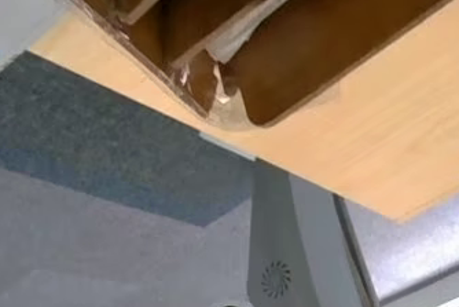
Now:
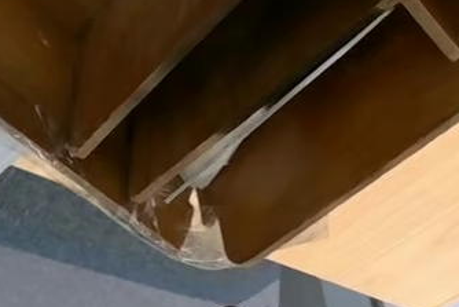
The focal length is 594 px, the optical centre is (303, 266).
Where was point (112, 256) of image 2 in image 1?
[82, 172]
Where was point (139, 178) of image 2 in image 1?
[175, 46]
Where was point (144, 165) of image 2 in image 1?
[180, 35]
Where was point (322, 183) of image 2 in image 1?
[335, 54]
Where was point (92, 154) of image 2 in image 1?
[140, 20]
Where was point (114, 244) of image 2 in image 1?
[84, 159]
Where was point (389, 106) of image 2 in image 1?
out of view
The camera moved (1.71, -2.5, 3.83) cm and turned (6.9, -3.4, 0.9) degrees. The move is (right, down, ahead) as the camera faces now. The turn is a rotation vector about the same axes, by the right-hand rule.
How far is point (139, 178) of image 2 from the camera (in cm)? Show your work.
Same point in image 1: (175, 46)
Lens distortion: small
Corrected for the turn = (175, 46) rotated by (-6.9, 3.4, -0.9) degrees = (213, 128)
Parallax in x = 213 − 139 = 74 px
Pixels from centre = 213 − 303 = -90 px
Depth = (focal length × move right − pixels from centre × move ahead) / parallax = (594 × 1.71 − (-90) × 3.83) / 74 = (1015.74 − (-344.7)) / 74 = 1360.44 / 74 = 18.4 cm
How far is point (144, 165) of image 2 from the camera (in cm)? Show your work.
Same point in image 1: (180, 35)
Lens distortion: small
Corrected for the turn = (180, 35) rotated by (-6.9, 3.4, -0.9) degrees = (217, 118)
Parallax in x = 217 − 144 = 73 px
Pixels from centre = 217 − 303 = -86 px
Depth = (focal length × move right − pixels from centre × move ahead) / parallax = (594 × 1.71 − (-86) × 3.83) / 73 = (1015.74 − (-329.38)) / 73 = 1345.12 / 73 = 18.4 cm
